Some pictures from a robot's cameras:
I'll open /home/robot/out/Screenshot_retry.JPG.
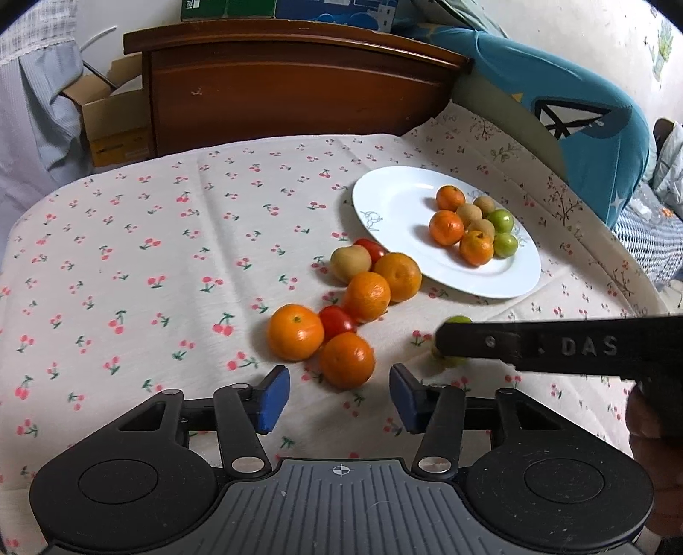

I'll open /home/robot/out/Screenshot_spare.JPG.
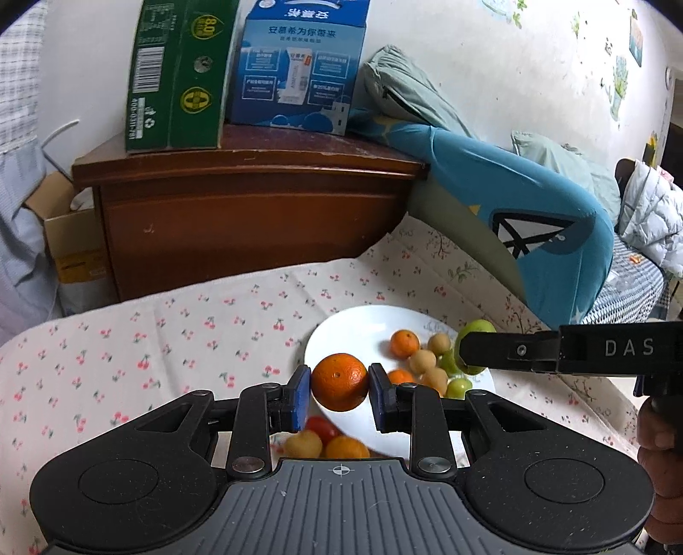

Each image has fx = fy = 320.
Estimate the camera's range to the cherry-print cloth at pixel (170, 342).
11.5 inches

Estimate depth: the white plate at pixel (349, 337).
13.6 inches

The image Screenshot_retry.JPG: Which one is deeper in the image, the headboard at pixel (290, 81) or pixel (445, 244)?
The headboard at pixel (290, 81)

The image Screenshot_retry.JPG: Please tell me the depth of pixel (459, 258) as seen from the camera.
10.7 inches

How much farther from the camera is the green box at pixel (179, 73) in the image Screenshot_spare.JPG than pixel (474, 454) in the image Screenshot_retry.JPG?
3.6 inches

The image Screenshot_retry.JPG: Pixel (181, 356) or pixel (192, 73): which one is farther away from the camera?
Pixel (192, 73)

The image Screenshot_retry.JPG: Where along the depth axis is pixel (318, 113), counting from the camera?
15.7 inches

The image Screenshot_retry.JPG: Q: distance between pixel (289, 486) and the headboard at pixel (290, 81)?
17.1 inches

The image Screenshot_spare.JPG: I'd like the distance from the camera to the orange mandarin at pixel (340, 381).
5.5 inches

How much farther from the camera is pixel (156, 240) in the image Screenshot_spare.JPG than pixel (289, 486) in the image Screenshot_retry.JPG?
11.8 inches

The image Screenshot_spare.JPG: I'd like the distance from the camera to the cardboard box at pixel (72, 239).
15.1 inches

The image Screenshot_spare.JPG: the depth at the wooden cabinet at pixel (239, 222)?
15.5 inches

